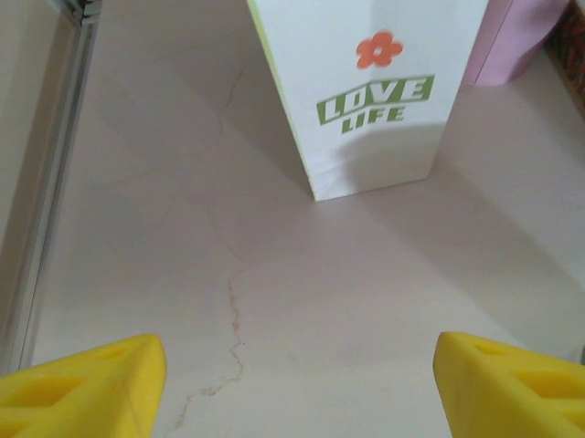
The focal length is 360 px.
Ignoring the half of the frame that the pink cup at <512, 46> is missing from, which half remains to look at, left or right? Right
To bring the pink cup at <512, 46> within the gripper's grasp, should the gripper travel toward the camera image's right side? Yes
